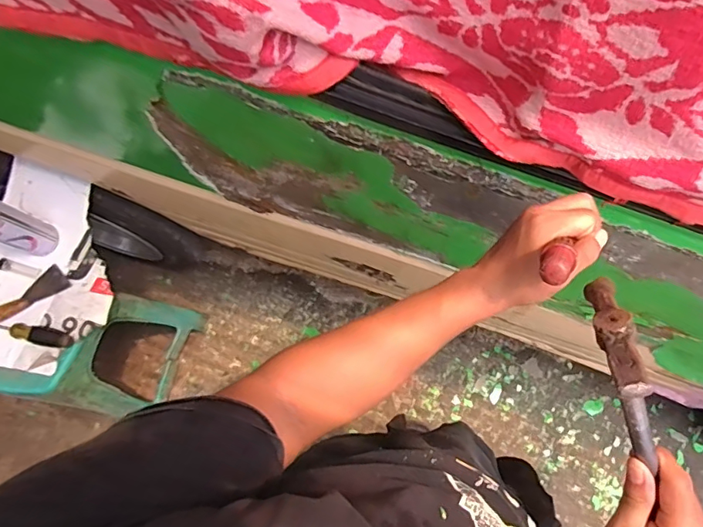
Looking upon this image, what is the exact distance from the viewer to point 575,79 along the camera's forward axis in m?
0.40

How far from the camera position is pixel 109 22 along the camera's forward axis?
539 millimetres

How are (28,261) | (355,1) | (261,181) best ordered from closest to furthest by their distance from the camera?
1. (355,1)
2. (261,181)
3. (28,261)

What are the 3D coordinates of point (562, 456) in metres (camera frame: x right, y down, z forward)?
(0.595, 0.541, 1.290)

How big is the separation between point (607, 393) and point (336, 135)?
1192 millimetres

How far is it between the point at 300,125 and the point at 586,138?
12.07 inches

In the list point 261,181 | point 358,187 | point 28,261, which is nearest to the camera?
point 358,187

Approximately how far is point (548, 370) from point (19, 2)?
132.0cm

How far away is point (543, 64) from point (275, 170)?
405mm

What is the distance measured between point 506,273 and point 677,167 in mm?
178

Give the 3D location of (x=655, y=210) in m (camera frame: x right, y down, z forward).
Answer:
(0.311, -0.054, 0.481)

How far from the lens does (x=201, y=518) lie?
0.25 metres

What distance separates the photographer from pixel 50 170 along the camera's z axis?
106.1cm

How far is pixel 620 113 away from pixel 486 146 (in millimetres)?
125

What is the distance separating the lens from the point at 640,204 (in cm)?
48.1

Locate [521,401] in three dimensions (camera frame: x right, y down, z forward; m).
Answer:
(0.487, 0.394, 1.340)

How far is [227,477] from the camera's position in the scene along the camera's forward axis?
319 millimetres

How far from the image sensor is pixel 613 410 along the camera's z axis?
1.33 metres

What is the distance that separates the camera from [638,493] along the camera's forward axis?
12.42 inches

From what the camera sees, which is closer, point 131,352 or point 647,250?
point 647,250

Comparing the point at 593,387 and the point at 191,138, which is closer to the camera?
the point at 191,138

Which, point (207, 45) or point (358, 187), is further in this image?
point (358, 187)

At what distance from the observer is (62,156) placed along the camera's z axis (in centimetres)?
104.6
